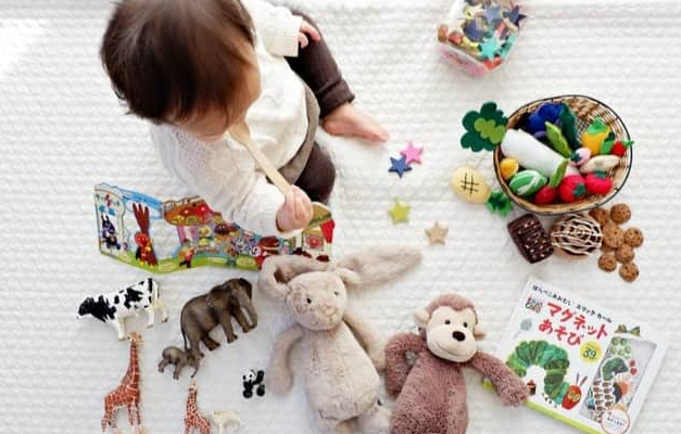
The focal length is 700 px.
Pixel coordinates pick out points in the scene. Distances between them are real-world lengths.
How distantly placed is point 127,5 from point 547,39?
0.69 m

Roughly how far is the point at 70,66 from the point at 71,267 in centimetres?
32

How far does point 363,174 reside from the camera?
1.07 meters

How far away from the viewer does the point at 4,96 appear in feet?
3.61

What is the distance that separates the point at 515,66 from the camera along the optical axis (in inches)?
42.7

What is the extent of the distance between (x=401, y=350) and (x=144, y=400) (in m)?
0.39

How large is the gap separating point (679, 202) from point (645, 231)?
7 cm

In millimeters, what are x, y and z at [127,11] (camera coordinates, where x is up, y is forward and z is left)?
(183, 621, 190)

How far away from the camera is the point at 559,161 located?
38.9 inches

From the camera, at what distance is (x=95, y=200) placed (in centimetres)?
105

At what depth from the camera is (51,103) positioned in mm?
1091

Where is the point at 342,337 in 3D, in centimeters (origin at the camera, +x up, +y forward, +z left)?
(-17, 99, 0)

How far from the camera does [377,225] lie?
1061 mm

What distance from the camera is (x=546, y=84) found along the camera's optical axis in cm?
108

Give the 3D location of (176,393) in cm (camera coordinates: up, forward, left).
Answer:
(-26, 104, 24)

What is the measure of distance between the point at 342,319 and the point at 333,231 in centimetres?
13

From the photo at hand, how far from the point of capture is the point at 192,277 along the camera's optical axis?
105 centimetres

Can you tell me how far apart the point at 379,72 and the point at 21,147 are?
57 cm
